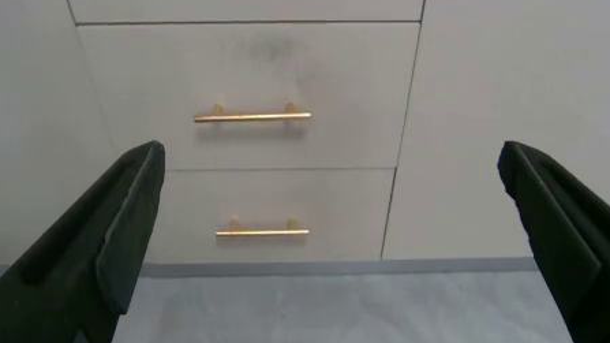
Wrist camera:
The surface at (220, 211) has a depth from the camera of 69.8 centimetres.
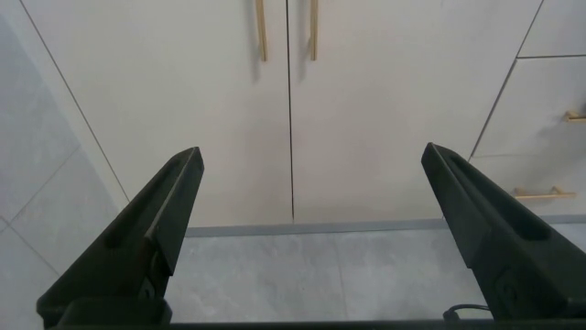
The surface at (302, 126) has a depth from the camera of 60.9 centimetres.
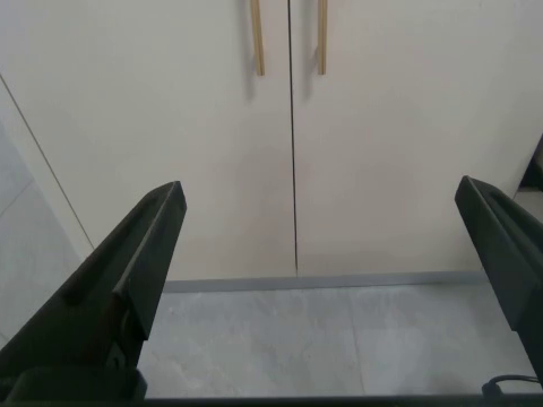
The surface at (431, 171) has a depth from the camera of 61.6 centimetres.
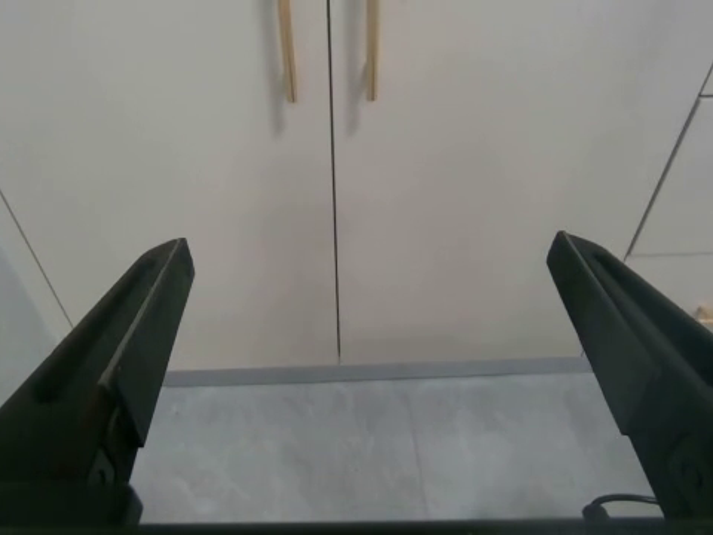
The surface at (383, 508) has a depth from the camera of 73.7 centimetres.
